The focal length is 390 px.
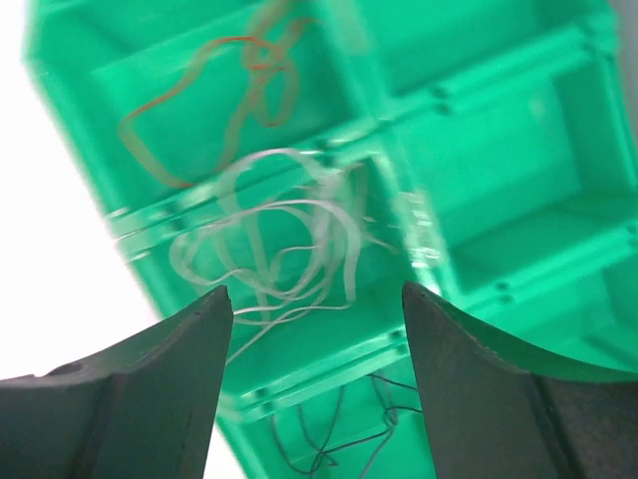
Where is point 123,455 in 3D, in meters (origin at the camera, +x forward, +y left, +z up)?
(0.068, 0.035, -0.037)

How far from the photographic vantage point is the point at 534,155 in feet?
0.98

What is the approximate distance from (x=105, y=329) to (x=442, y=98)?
286mm

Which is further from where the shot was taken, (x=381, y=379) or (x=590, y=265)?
(x=381, y=379)

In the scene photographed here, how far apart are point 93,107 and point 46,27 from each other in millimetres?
52

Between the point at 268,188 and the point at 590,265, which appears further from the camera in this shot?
the point at 590,265

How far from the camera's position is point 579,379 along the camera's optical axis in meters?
0.05

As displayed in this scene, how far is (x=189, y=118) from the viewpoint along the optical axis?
0.887 ft

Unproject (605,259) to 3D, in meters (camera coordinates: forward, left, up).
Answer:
(0.242, -0.179, -0.009)

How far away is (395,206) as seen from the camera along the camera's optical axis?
0.22 meters

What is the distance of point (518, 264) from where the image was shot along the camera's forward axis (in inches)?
9.54

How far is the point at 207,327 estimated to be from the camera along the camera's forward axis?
0.383 feet

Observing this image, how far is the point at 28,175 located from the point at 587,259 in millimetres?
376

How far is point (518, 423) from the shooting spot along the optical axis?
6.4 centimetres

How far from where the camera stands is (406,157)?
21.5 cm

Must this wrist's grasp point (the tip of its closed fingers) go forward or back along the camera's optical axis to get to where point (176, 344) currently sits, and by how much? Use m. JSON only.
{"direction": "back", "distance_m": 0.057}

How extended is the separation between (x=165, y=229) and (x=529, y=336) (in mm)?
302

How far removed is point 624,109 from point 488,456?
274 millimetres

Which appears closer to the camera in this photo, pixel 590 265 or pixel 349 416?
pixel 590 265

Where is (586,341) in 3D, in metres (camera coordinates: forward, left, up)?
(0.327, -0.226, -0.082)

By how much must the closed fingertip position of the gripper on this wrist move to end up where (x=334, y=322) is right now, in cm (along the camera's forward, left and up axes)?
(12.0, -1.1, -3.6)

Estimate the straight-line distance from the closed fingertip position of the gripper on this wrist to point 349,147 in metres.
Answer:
0.10

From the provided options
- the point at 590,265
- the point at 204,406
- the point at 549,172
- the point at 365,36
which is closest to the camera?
the point at 204,406

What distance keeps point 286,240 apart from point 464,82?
157 mm

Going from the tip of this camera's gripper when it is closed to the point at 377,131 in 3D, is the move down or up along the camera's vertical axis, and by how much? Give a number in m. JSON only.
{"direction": "up", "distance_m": 0.079}

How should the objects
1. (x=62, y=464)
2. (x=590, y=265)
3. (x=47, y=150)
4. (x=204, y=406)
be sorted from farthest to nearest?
(x=47, y=150) → (x=590, y=265) → (x=204, y=406) → (x=62, y=464)

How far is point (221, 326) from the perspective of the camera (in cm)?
13.3
